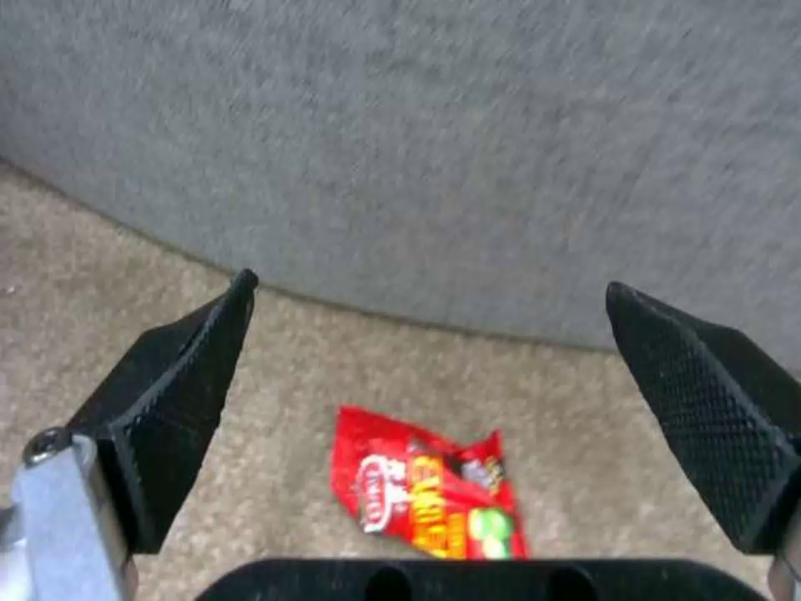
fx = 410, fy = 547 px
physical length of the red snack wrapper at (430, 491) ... 7.1 centimetres
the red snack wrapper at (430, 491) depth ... 15.4 centimetres
